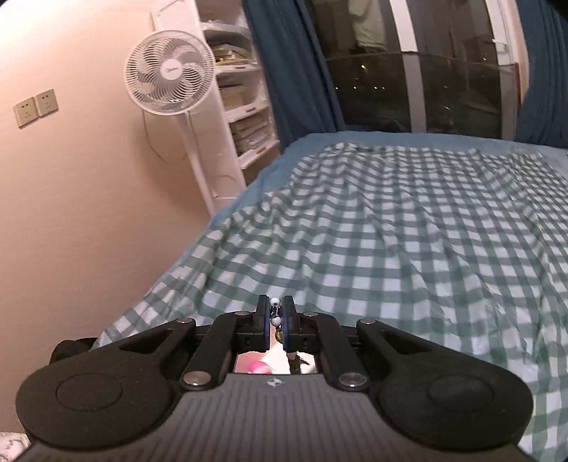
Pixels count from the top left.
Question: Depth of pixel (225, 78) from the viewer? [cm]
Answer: 113.0 centimeters

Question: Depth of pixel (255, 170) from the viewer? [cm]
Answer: 138.1 centimeters

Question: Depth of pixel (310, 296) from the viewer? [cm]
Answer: 47.4 centimeters

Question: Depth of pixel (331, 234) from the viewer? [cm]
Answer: 62.7 centimeters

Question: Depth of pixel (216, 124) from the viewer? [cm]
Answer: 109.7 centimeters

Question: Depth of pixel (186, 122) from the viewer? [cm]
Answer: 100.7 centimeters

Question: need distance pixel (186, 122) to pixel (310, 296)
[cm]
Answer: 91.5 centimeters

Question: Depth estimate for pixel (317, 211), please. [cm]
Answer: 71.9 centimeters

